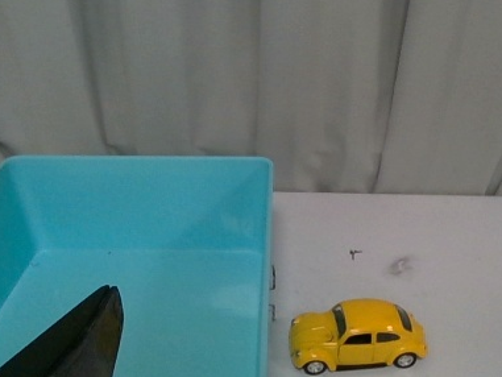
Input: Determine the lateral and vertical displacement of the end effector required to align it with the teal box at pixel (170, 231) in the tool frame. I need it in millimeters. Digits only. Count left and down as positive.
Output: [110, 224]
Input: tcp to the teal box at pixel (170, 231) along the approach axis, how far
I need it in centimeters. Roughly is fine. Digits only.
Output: 33
